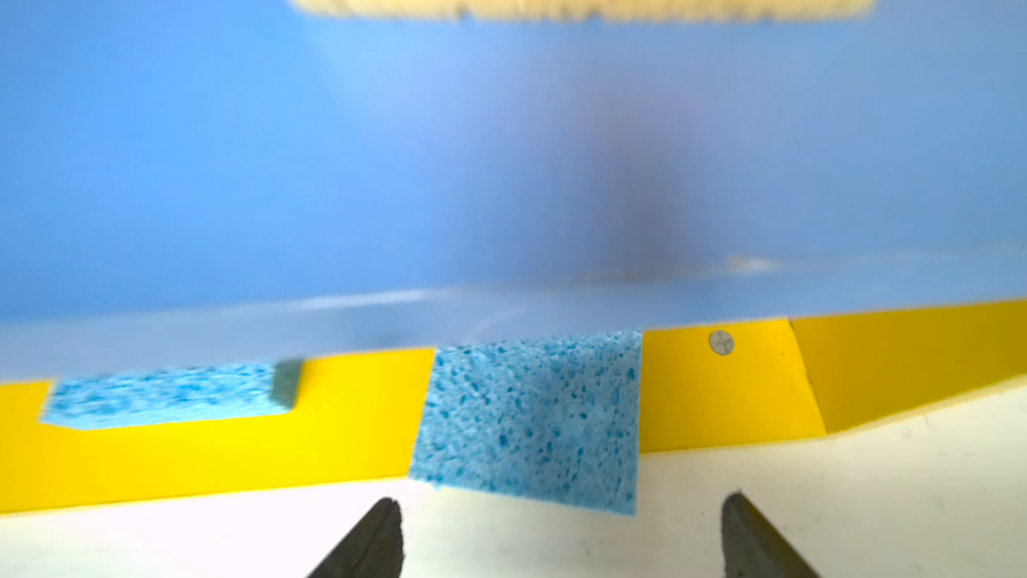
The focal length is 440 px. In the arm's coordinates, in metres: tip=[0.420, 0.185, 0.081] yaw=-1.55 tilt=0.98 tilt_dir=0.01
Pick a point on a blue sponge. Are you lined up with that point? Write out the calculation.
Blue sponge: pixel (527, 428)
Going straight down, the gripper lands at: (556, 522)
Offset right in the picture ≈ -0.010 m
Offset up in the picture ≈ 0.026 m
Picture right, in the arm's axes = (cos(yaw), sin(yaw)) = (cos(-1.55), sin(-1.55)) = (0.021, -1.000)
Picture up, in the arm's axes = (-sin(yaw), cos(yaw)) = (1.000, 0.021)
Move = offset right · picture right + offset up · picture up = -0.010 · (0.021, -1.000) + 0.026 · (1.000, 0.021) = (0.026, 0.011) m
New position = tip + move = (0.420, 0.185) + (0.026, 0.011) = (0.446, 0.196) m
Distance to move = √(0.026² + 0.011²) = 0.028 m
Lined up (within 0.02 m)? 0.028 ≥ 0.02, so no
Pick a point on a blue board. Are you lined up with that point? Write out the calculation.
Blue board: pixel (235, 178)
Going straight down, the gripper lands at: (556, 522)
Offset right in the picture ≈ -0.033 m
Offset up in the picture ≈ 0.027 m
Picture right, in the arm's axes = (cos(yaw), sin(yaw)) = (cos(-1.55), sin(-1.55)) = (0.021, -1.000)
Picture up, in the arm's axes = (-sin(yaw), cos(yaw)) = (1.000, 0.021)
Move = offset right · picture right + offset up · picture up = -0.033 · (0.021, -1.000) + 0.027 · (1.000, 0.021) = (0.026, 0.034) m
New position = tip + move = (0.420, 0.185) + (0.026, 0.034) = (0.446, 0.219) m
Distance to move = √(0.026² + 0.034²) = 0.043 m
Lined up (within 0.02 m)? 0.043 ≥ 0.02, so no
